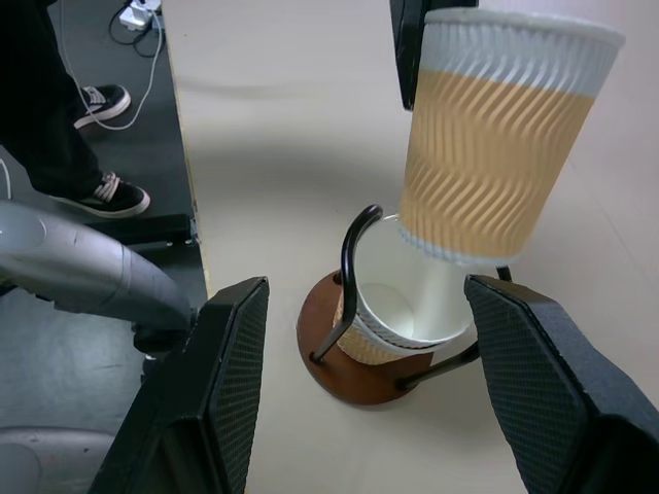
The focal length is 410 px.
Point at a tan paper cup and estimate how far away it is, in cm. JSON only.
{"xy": [509, 86], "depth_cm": 13.0}
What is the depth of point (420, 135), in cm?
16.1
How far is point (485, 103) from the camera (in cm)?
13.6
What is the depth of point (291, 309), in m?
0.314
